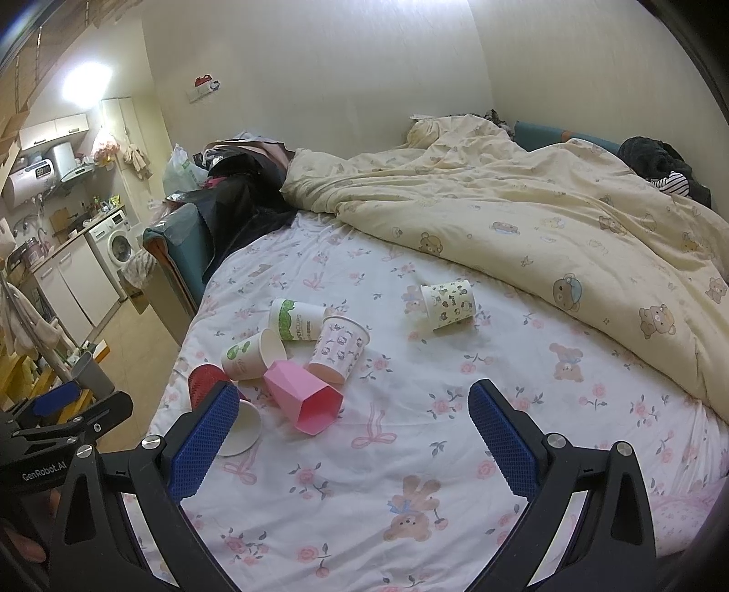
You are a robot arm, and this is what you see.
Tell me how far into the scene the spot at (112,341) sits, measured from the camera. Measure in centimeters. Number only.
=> 153.7
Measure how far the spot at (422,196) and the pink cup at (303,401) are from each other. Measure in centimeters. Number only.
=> 60.8
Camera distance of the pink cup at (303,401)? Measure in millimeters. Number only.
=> 280
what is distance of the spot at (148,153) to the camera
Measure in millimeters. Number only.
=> 2278
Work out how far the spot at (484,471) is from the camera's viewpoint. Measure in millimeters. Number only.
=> 226
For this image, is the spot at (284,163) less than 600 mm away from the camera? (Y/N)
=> N
